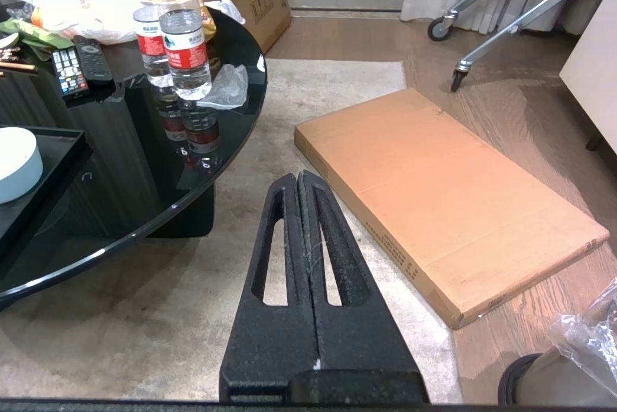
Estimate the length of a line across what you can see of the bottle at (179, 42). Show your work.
Physical span ≈ 6.2 cm
Endpoints: (164, 45), (204, 39)
Apparent span = √((204 − 164)² + (45 − 39)²) = 40 px
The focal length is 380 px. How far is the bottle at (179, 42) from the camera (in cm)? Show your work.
Distance from the camera = focal length × physical span ÷ apparent span = 380 × 6.2 ÷ 40 = 58.9 cm
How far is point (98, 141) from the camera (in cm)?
60.1
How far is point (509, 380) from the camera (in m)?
0.727
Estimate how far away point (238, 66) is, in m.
0.733
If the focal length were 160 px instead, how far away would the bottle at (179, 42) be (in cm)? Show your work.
Distance from the camera = focal length × physical span ÷ apparent span = 160 × 6.2 ÷ 40 = 24.8 cm
